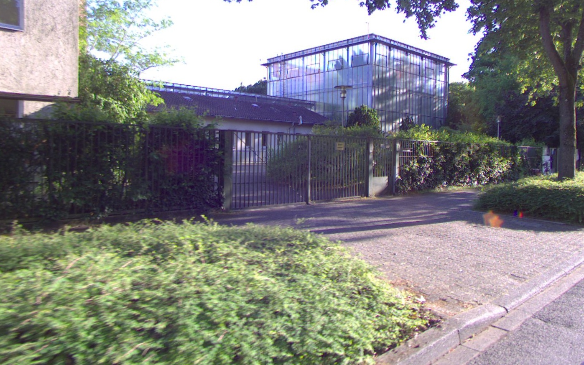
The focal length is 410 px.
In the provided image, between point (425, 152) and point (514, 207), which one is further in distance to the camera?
point (425, 152)

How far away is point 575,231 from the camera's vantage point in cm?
810

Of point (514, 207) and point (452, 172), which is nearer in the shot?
point (514, 207)

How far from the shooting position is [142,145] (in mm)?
7419

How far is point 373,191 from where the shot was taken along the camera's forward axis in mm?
12158

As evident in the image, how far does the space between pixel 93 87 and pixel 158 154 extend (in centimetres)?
596

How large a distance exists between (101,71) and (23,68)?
237 centimetres

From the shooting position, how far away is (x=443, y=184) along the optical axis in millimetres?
15109

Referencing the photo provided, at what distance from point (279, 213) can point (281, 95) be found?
3965 cm

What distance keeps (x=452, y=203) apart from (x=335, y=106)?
31.9 meters

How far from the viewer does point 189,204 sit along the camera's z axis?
8.06 m

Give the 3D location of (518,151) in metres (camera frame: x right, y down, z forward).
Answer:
(10.39, -1.42, 19.81)

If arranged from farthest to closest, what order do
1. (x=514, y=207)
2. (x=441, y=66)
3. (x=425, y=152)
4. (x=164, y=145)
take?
(x=441, y=66) > (x=425, y=152) > (x=514, y=207) > (x=164, y=145)

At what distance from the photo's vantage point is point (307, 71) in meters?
44.2

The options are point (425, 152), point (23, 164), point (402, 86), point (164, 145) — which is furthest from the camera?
point (402, 86)

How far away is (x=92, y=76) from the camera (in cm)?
1227

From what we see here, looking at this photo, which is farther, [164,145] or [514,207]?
[514,207]

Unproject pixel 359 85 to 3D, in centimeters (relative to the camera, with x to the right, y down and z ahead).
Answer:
(644, -895, 3966)

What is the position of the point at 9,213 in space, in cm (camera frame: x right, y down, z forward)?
(-435, 47, 616)

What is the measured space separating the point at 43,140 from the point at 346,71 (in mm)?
39027

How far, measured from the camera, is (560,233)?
26.0 feet

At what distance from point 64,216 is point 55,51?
6639 mm

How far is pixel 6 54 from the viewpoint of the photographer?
10.1 metres
